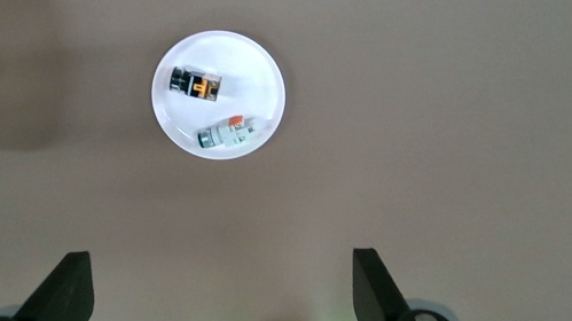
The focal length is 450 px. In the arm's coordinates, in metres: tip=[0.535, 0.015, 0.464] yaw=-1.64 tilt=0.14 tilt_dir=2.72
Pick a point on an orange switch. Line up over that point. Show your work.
Orange switch: pixel (197, 87)
Spot straight below the gripper: (256, 58)
Error right in the image ≈ -0.077 m
Error up in the image ≈ -0.034 m
Image right, in the arm's axes = (cos(yaw), sin(yaw)) = (cos(-1.64), sin(-1.64)) = (-0.069, -0.998)
Image up, in the arm's axes = (-sin(yaw), cos(yaw)) = (0.998, -0.069)
Move = error right · image right + error up · image up = -0.077 · (-0.069, -0.998) + (-0.034) · (0.998, -0.069) = (-0.029, 0.079) m
New position = tip + move = (0.535, 0.015) + (-0.029, 0.079) = (0.506, 0.094) m
Length of the move = √((-0.029)² + 0.079²) = 0.084 m
Lined up to begin with (within 0.02 m)? 0.084 ≥ 0.02, so no
